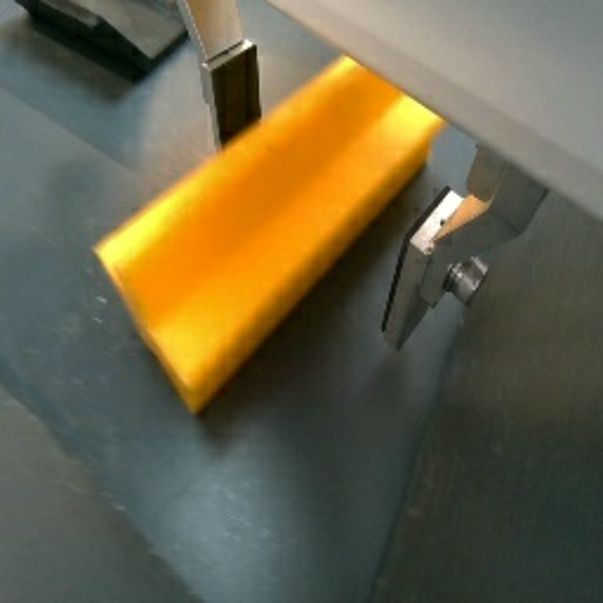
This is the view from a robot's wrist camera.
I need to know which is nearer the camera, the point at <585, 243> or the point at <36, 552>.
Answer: The point at <36, 552>
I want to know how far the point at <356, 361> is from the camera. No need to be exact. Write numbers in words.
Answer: Fourteen centimetres
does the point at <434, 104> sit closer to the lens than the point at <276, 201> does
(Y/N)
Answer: Y
